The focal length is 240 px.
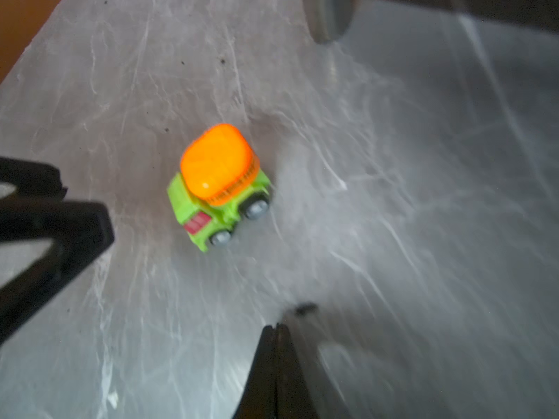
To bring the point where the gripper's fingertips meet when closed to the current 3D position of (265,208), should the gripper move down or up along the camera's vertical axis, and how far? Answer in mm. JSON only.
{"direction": "up", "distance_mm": 48}

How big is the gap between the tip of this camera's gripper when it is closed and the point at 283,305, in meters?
0.013

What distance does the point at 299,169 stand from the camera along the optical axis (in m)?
0.117

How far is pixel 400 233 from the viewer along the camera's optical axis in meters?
0.095

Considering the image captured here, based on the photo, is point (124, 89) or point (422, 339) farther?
point (124, 89)

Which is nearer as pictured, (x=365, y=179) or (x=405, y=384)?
(x=405, y=384)

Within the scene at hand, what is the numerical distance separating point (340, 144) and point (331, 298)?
2.60 inches

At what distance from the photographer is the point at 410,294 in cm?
9.0

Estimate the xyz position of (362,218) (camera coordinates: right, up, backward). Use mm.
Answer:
(35, -3, -102)

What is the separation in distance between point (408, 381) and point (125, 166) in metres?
0.193

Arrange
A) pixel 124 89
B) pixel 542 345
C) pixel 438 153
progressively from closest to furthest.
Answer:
pixel 542 345, pixel 438 153, pixel 124 89

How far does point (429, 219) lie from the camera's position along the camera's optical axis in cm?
9.3

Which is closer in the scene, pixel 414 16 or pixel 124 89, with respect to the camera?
pixel 414 16

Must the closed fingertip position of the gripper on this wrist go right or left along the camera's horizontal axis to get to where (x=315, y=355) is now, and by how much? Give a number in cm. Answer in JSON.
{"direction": "right", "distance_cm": 1.7}

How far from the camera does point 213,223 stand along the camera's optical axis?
10.5 cm

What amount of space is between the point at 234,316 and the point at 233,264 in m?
0.022

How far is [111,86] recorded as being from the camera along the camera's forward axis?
196 mm

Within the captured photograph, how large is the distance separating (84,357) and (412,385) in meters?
0.167

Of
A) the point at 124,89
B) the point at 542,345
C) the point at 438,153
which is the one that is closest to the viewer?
the point at 542,345

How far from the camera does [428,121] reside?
102mm

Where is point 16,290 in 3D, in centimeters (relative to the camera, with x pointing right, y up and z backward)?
(-6.9, -2.0, -6.1)

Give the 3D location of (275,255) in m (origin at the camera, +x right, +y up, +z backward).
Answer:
(-0.002, -0.020, -0.111)

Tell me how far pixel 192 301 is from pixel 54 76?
0.288 meters

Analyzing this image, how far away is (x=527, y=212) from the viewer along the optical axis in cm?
8.4

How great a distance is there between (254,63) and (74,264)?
0.135 metres

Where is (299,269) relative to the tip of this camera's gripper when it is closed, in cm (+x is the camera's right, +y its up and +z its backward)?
(1.2, 2.3, -1.0)

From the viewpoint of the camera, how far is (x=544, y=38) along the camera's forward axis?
0.095 m
